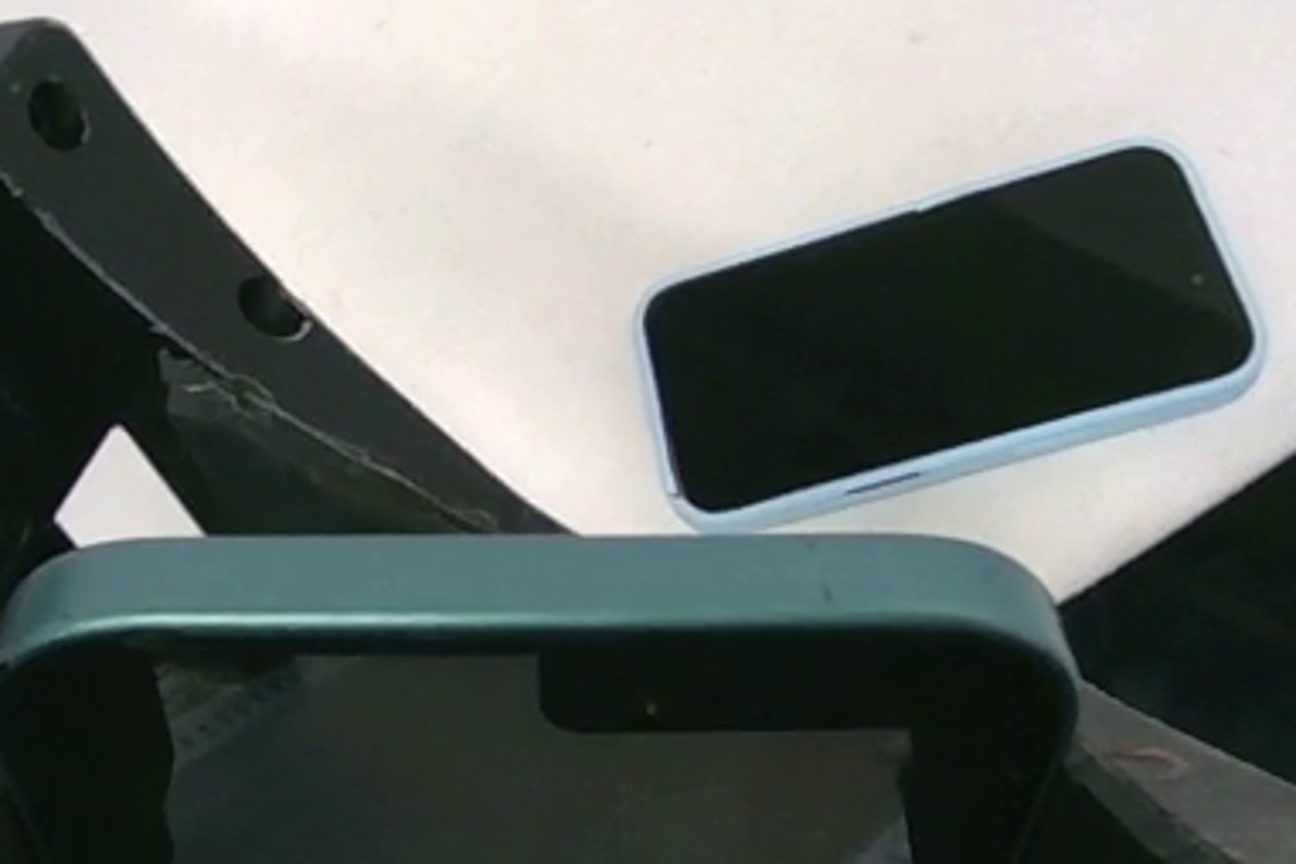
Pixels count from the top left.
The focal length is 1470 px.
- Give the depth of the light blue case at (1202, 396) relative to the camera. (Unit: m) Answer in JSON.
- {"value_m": 0.361}
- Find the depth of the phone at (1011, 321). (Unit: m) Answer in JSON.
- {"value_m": 0.381}
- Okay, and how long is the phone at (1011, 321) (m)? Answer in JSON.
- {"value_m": 0.153}
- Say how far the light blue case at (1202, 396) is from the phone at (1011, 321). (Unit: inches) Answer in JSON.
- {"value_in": 2.0}
